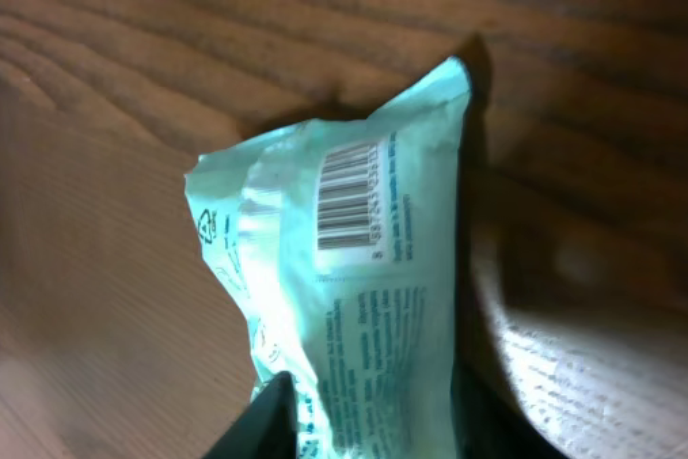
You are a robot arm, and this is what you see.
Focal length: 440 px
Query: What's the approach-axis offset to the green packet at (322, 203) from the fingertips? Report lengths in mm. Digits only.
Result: 16
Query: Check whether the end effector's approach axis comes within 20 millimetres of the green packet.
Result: No
